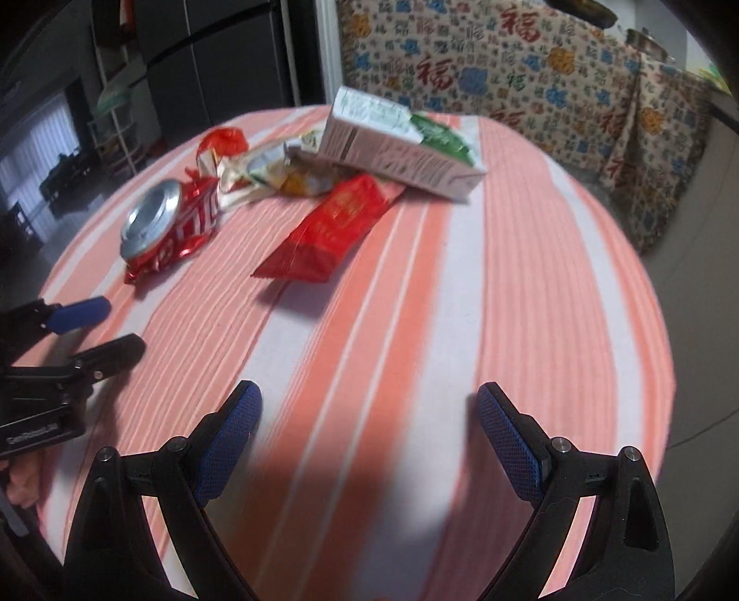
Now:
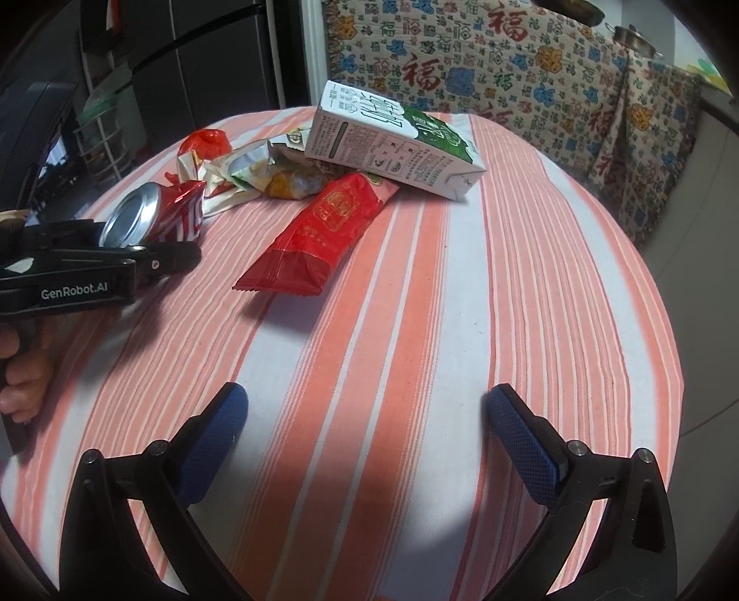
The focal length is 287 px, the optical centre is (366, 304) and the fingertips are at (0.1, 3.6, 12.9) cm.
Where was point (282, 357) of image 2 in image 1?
[291, 338]
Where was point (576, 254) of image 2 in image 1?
[572, 253]
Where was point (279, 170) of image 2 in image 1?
[294, 170]
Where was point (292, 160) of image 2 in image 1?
[306, 161]
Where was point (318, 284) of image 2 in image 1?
[325, 273]
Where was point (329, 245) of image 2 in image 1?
[337, 239]
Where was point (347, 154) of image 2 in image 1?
[356, 157]
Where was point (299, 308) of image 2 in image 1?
[308, 294]
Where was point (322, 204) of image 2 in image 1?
[333, 202]
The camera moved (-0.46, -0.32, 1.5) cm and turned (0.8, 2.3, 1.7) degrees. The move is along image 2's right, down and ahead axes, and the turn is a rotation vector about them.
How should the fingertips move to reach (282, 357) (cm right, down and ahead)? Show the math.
In image 1: (291, 338)
Lens distortion: small
Corrected for the turn = (291, 338) rotated by (-0.8, -2.3, -1.7) degrees = (280, 345)
Parallax in y = 345 - 357 = -12 px
Pixels from centre = 345 - 304 = 41 px
Depth = (focal length * move down - pixels from centre * move ahead) / parallax = (287 * (-0.32) - 41 * 1.5) / (-12) = (-91.84 - 61.5) / (-12) = -153.34 / (-12) = 12.8 cm
Right of the camera ~ -3.9 cm
Down from the camera ~ 2.4 cm
From the fingertips = (right, down, depth) - fingertips = (-3.9, 2.4, 12.8) - (0.1, 3.6, 12.9) = (-4.0, -1.2, -0.1) cm
Would closing now pinch that exact spot? maybe
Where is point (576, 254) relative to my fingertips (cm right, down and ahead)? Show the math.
In image 1: (572, 253)
Lens distortion: too large to triangulate
Depth by eye ~ 15.6 cm
Right of the camera ~ 14.5 cm
Down from the camera ~ -3.5 cm
From the fingertips = (right, down, depth) - fingertips = (14.5, -3.5, 15.6) - (0.1, 3.6, 12.9) = (14.4, -7.1, 2.7) cm
Would closing now pinch that exact spot? no
